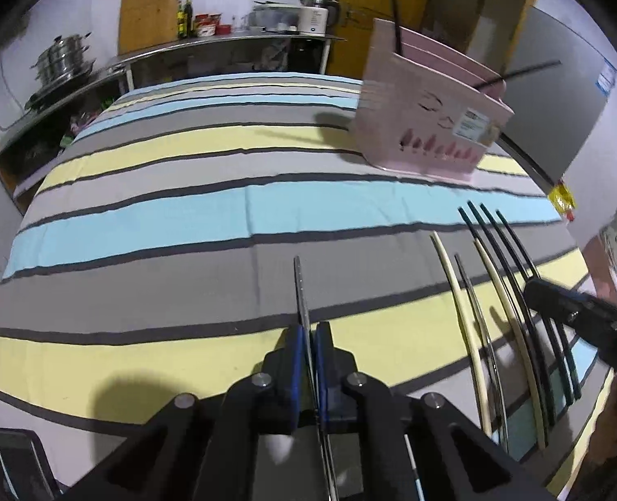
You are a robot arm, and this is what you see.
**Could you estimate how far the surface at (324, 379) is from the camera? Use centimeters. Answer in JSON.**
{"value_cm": 8.0}

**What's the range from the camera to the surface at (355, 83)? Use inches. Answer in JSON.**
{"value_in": 17.4}

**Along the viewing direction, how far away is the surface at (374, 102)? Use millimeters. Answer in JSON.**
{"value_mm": 205}

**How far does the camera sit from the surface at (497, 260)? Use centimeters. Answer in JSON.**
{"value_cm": 18.1}

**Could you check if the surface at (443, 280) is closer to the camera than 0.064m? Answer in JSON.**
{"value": false}

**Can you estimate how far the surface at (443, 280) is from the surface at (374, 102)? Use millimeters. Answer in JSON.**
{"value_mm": 172}

